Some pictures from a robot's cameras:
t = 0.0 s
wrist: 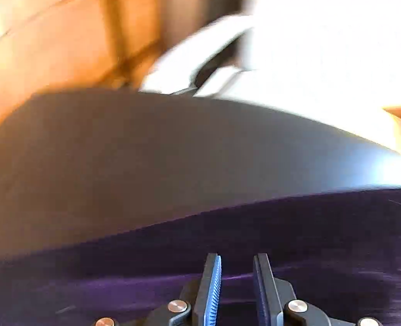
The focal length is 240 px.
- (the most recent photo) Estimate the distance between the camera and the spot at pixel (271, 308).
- 64 mm
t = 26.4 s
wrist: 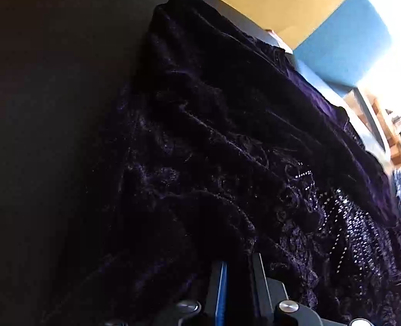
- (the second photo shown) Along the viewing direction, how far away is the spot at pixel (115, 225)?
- 108 mm
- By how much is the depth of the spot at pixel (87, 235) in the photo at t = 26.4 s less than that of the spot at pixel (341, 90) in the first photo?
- 588 mm
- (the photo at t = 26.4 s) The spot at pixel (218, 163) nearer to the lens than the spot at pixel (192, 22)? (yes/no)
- yes
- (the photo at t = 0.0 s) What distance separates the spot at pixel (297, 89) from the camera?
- 689 mm
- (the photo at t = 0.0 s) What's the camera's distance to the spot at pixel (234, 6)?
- 753 mm
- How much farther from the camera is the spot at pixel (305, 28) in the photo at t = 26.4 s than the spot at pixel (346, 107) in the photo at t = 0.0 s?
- 146 mm
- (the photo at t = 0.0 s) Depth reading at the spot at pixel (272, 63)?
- 785 mm
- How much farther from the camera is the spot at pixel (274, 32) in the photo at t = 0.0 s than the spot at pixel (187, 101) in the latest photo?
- 554 mm
